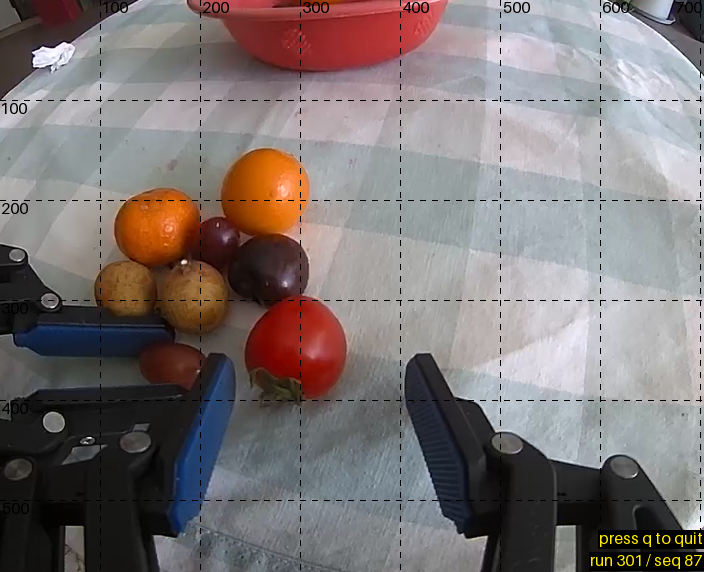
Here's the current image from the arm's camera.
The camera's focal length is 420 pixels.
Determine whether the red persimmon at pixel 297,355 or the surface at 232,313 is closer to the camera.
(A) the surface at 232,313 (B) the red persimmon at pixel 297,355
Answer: B
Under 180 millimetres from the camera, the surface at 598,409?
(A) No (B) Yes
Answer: B
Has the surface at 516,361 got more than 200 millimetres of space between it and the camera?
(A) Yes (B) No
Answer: B
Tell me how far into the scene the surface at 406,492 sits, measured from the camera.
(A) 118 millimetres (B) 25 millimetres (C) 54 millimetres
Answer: A
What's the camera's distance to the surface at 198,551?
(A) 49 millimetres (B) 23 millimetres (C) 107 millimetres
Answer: C
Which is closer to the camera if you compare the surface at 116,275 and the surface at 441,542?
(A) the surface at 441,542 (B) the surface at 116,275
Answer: A
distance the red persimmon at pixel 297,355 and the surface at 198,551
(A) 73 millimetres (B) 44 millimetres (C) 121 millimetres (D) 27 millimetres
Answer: A
